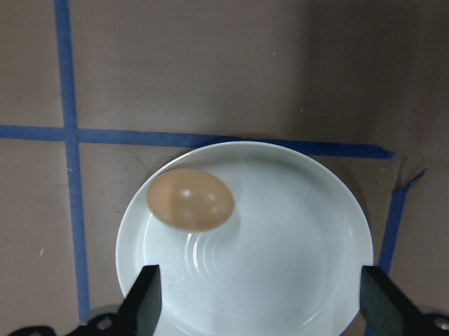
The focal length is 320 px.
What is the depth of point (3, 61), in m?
0.219
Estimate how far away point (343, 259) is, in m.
0.238
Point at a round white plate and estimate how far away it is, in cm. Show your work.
Position in the image: (288, 265)
Edges: (117, 238), (370, 238)
Size in pixels = 370 - 117 = 253 px
Actual size ≈ 17.7 cm
Depth = focal length × actual size / size in pixels = 320 × 17.7 / 253 = 22.4 cm
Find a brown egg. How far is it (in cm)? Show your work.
Position in the image: (189, 199)
Edges: (147, 194), (234, 205)
Size in pixels = √((234 - 147)² + (205 - 194)²) = 88 px
Actual size ≈ 5.8 cm
Depth = focal length × actual size / size in pixels = 320 × 5.8 / 88 = 21.1 cm
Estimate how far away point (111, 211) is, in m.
0.245
